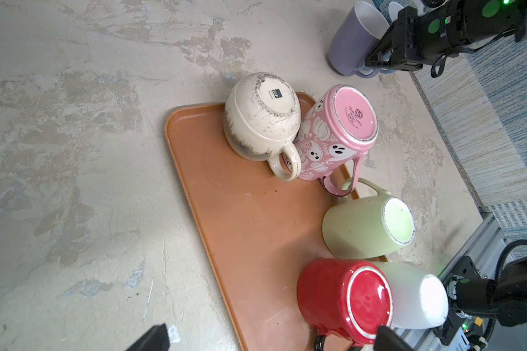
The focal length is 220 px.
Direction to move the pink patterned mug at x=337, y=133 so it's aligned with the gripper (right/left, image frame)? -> Left.
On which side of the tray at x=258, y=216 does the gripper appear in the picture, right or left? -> Right.
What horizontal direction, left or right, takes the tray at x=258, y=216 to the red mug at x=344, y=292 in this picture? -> Right.
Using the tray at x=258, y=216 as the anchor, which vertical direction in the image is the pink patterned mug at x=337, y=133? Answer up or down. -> Up.
